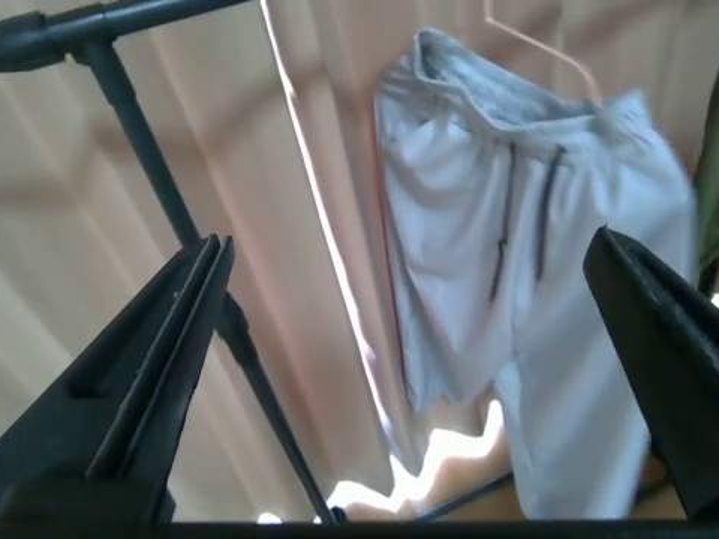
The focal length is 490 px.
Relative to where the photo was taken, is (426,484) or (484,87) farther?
(426,484)

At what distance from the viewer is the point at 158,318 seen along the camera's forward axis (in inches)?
4.54

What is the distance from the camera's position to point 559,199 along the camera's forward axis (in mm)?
434

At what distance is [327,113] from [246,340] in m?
0.285

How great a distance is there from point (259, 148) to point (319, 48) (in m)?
0.148

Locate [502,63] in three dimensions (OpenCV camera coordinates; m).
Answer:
(0.201, -0.291, 0.684)

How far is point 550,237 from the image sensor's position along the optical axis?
466 millimetres

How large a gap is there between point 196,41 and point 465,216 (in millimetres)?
364

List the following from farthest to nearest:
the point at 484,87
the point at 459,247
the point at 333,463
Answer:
the point at 333,463 > the point at 459,247 > the point at 484,87

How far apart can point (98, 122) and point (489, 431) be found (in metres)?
1.016

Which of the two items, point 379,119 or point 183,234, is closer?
point 183,234

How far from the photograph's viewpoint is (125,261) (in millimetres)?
661

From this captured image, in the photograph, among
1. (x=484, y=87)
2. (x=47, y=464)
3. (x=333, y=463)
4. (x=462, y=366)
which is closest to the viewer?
(x=47, y=464)

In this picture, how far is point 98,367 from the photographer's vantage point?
4.05 inches

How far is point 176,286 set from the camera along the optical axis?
0.406ft

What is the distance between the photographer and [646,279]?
0.416ft

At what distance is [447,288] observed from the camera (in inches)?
27.56

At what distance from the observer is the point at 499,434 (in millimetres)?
1152

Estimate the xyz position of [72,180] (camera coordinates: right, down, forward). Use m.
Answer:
(-0.340, -0.106, 0.587)

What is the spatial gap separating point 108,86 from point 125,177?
0.768ft

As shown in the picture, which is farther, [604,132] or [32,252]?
[32,252]

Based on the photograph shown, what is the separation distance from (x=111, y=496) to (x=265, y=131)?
57.3 centimetres

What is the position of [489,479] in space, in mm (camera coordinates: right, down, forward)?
(303, 492, 1136)
